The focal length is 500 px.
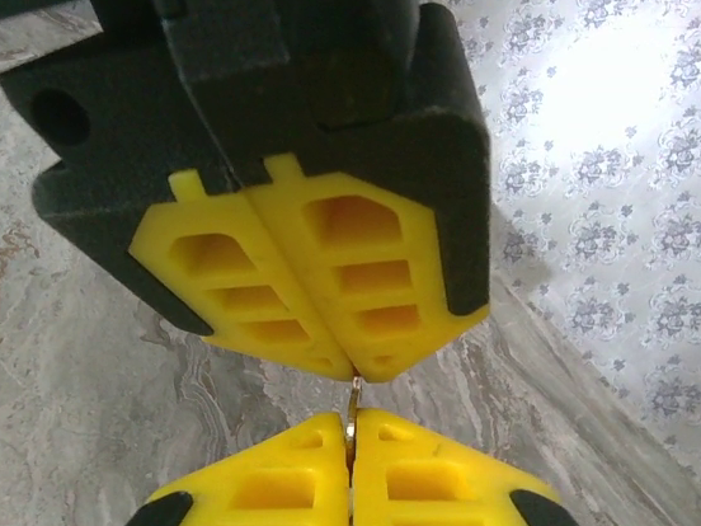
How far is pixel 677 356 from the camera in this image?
0.497 meters

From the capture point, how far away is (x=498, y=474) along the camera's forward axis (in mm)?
69

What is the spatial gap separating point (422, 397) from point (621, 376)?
11.78 inches

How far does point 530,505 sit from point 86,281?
26.0 centimetres

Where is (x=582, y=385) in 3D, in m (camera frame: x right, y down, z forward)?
(0.233, 0.123, 0.501)

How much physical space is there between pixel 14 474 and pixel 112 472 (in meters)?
0.034

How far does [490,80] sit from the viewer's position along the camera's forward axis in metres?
0.600

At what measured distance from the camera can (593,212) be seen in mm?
538

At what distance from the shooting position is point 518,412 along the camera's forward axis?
40.5 cm

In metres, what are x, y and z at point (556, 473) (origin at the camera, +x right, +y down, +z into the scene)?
(0.154, 0.157, 0.373)

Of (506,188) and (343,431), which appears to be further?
(506,188)

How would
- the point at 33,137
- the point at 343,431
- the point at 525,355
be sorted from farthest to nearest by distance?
1. the point at 525,355
2. the point at 33,137
3. the point at 343,431

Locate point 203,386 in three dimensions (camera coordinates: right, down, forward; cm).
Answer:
(-7.6, 6.4, 25.7)

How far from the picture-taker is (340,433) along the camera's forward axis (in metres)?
0.082

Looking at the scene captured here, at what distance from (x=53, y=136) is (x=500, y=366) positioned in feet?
1.434

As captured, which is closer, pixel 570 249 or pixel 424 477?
pixel 424 477

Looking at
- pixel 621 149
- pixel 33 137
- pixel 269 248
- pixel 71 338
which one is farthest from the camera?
pixel 621 149

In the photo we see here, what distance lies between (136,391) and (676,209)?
0.511 metres

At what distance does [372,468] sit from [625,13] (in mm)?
597

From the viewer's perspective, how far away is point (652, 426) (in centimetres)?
51.5

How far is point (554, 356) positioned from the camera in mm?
515

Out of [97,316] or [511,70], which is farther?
[511,70]

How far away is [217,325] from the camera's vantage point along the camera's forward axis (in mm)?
74
